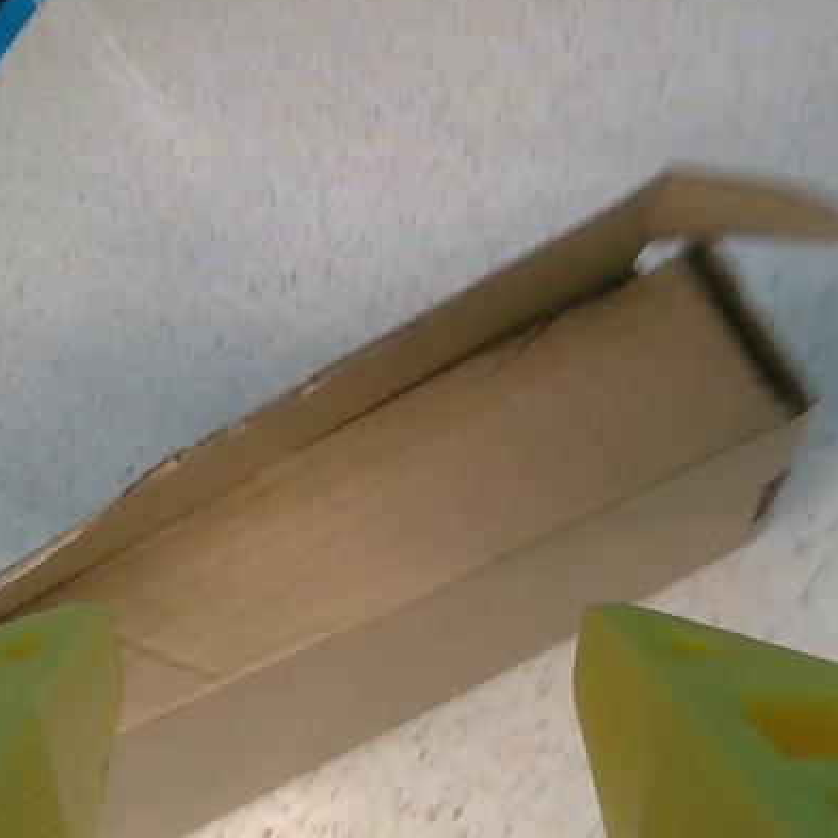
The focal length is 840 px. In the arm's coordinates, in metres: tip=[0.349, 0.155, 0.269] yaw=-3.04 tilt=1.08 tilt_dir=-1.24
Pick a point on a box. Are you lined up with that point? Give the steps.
Box: pixel (578, 431)
Going straight down, the gripper lands at: (635, 798)
Error right in the picture ≈ 0.019 m (as if seen from straight overhead; perspective puts the point's pixel left of the landing spot)
Error up in the picture ≈ 0.065 m
Picture right, in the arm's axes = (cos(yaw), sin(yaw)) = (cos(-3.04), sin(-3.04)) = (-0.995, -0.101)
Picture up, in the arm's axes = (-sin(yaw), cos(yaw)) = (0.101, -0.995)
Move = error right × picture right + error up × picture up = 0.019 × (-0.995, -0.101) + 0.065 × (0.101, -0.995) = (-0.012, -0.067) m
Goal = tip + move = (0.349, 0.155) + (-0.012, -0.067) = (0.337, 0.088) m
Length of the move = √((-0.012)² + (-0.067)²) = 0.068 m
Lined up (within 0.02 m)? 0.068 ≥ 0.02, so no
